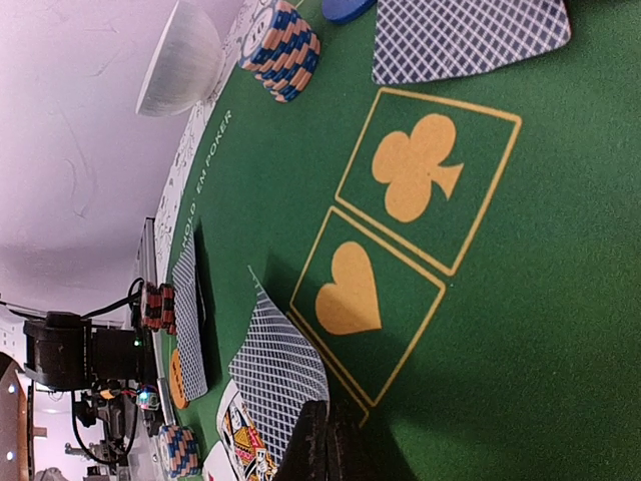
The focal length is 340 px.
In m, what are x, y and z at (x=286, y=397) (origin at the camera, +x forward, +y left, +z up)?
(0.113, 0.013, -0.057)

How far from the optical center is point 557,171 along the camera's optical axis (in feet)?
0.197

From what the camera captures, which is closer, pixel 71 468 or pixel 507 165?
pixel 507 165

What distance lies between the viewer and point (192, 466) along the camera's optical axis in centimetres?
18.8

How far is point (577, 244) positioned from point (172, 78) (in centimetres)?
29.1

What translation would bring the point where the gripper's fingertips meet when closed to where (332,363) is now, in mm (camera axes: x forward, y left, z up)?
(15, -2, 11)

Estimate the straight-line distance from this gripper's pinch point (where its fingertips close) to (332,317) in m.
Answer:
0.032

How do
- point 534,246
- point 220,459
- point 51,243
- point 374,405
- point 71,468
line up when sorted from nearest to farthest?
point 534,246
point 374,405
point 220,459
point 51,243
point 71,468

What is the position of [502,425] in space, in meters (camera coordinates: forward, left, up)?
(0.061, -0.040, -0.041)

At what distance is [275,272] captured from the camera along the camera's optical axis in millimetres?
145

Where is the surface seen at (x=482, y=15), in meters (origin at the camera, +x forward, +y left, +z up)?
(0.075, -0.045, 0.063)

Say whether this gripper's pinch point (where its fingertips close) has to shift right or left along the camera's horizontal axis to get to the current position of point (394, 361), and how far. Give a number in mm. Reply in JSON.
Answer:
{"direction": "right", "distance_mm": 18}

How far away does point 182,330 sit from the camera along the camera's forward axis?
21.9cm

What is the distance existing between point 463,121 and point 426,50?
27 millimetres

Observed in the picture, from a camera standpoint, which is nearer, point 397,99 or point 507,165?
point 507,165

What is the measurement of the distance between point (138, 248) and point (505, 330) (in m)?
0.585

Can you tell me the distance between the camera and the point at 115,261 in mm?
526

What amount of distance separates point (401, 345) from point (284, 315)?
2.34 inches

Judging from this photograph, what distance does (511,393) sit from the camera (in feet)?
0.200

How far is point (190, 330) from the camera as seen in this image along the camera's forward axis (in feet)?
0.662

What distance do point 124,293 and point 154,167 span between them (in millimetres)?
286

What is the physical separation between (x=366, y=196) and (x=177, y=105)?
24.5 centimetres

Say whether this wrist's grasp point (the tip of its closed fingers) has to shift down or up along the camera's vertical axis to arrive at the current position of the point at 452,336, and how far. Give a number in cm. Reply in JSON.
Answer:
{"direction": "up", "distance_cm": 2.9}

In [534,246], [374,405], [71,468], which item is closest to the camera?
[534,246]

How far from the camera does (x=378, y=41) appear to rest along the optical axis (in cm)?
9.6

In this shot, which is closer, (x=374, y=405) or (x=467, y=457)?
(x=467, y=457)

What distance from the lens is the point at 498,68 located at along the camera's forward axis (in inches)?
2.87
